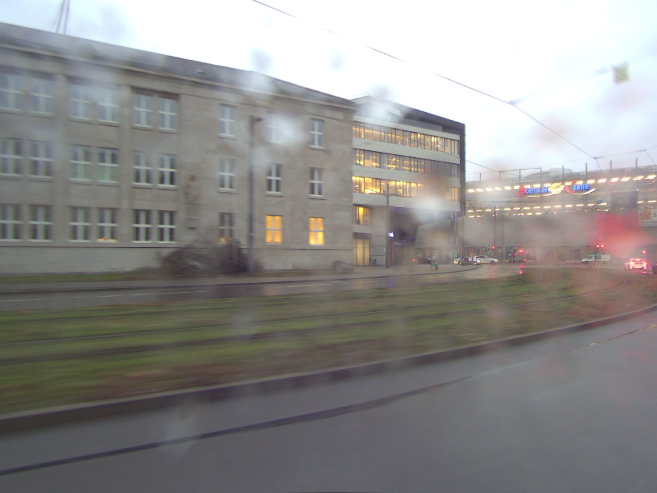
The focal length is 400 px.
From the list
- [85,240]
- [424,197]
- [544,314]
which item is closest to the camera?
[544,314]

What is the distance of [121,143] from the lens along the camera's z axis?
24.8m

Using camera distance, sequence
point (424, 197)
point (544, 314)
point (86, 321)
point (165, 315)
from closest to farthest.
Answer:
point (86, 321) < point (165, 315) < point (544, 314) < point (424, 197)

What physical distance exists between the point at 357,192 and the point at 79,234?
37390 mm

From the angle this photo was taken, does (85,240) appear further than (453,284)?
Yes

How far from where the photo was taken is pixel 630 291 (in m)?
14.6

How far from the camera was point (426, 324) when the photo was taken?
744 centimetres

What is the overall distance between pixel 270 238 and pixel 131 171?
1214cm

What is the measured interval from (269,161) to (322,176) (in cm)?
409

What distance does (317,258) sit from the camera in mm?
29808

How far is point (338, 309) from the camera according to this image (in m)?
9.37

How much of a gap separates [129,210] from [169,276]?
22.2ft

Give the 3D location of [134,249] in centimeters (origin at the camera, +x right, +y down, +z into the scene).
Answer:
(-1183, 19, 2492)

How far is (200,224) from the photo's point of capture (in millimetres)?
26556

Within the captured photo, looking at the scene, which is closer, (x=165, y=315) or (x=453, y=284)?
(x=165, y=315)

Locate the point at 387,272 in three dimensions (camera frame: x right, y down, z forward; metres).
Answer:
(3.97, 1.70, 26.84)

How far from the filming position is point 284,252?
2883 cm

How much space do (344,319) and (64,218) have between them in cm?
2236

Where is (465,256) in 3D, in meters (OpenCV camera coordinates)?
(20.77, 1.40, 61.04)

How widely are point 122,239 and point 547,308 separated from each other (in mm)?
23357

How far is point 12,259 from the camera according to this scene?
22457mm

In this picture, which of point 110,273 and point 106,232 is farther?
point 106,232

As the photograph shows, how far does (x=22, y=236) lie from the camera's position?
75.1 ft
